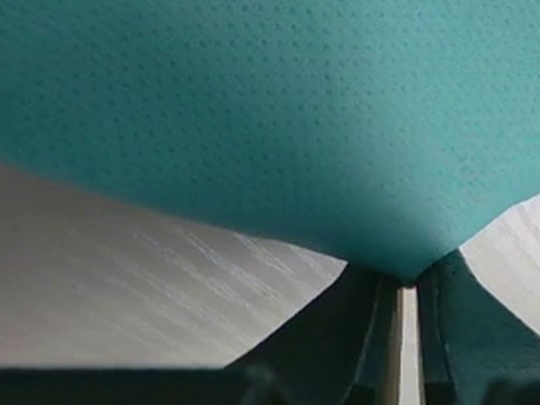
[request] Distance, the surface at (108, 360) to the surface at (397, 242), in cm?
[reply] The distance is about 6 centimeters.
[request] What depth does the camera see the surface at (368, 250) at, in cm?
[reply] I'd say 12 centimeters.
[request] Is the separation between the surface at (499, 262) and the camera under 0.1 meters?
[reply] no
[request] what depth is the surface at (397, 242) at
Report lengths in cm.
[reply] Estimated at 12 centimeters.
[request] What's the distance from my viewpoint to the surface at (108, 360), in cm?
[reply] 15 centimeters.
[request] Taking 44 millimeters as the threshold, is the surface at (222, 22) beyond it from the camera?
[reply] yes
